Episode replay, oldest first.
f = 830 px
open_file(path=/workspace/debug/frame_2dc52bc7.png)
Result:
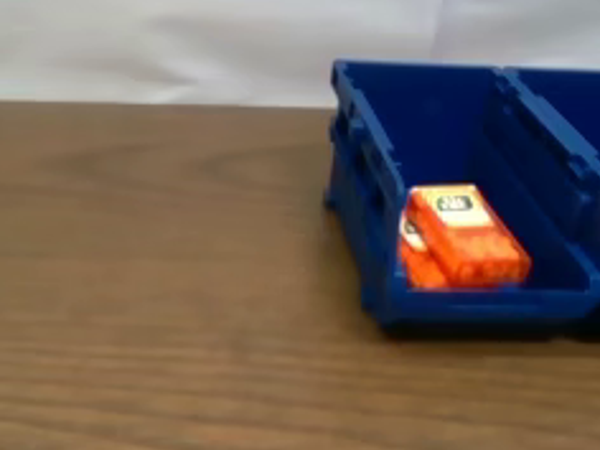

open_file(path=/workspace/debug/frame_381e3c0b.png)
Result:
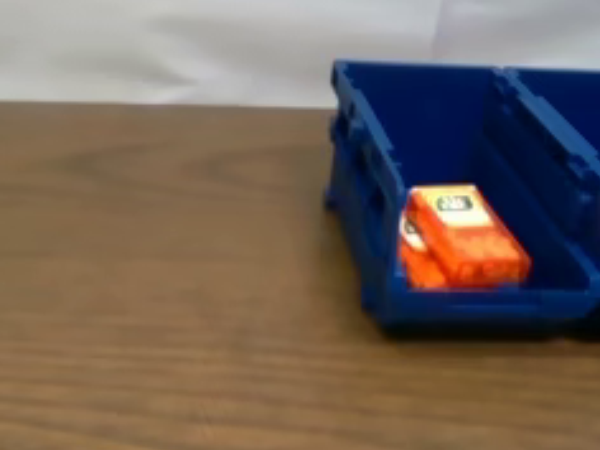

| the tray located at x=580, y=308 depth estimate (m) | 0.390 |
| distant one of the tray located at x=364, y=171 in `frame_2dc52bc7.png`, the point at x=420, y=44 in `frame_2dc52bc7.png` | point at x=420, y=44 in `frame_2dc52bc7.png` |
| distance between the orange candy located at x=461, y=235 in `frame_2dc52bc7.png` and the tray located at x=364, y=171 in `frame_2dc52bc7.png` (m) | 0.057 |
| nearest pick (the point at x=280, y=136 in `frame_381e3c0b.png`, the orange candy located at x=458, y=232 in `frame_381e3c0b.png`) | orange candy located at x=458, y=232 in `frame_381e3c0b.png` |
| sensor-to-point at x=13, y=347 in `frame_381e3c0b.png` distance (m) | 0.360 |
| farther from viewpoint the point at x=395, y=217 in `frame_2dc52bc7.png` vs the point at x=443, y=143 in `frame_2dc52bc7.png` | point at x=443, y=143 in `frame_2dc52bc7.png` |
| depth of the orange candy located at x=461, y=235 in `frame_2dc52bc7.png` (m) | 0.398 |
